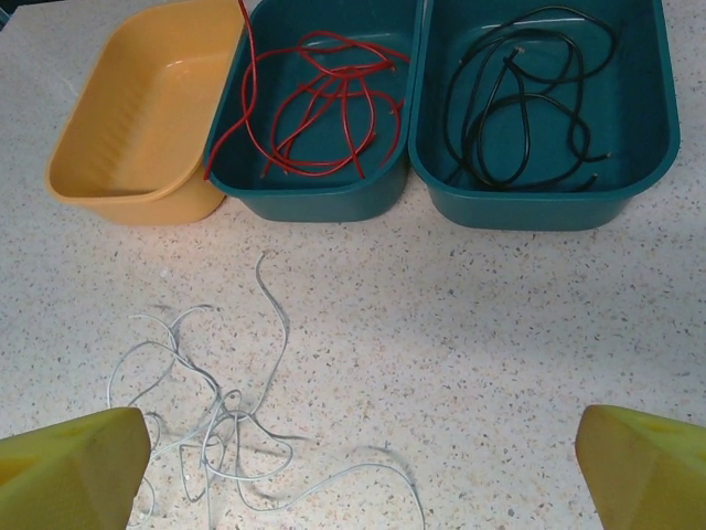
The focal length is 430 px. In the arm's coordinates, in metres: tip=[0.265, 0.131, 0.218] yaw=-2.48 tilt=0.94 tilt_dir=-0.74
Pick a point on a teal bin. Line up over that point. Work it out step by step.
Teal bin: pixel (629, 110)
Going straight down, the gripper lands at: (435, 466)
Offset right in the image ≈ 0.168 m
Offset up in the image ≈ 0.237 m
Image right, in the arm's axes = (cos(yaw), sin(yaw)) = (cos(-2.48), sin(-2.48)) = (-0.789, -0.614)
Image up, in the arm's axes = (-sin(yaw), cos(yaw)) = (0.614, -0.789)
Move = offset right × image right + offset up × image up = 0.168 × (-0.789, -0.614) + 0.237 × (0.614, -0.789) = (0.013, -0.290) m
Goal = tip + move = (0.265, 0.131) + (0.013, -0.290) = (0.278, -0.159) m
Distance to move = √(0.013² + (-0.290)²) = 0.290 m
Already lined up (within 0.02 m)? 0.290 ≥ 0.02, so no
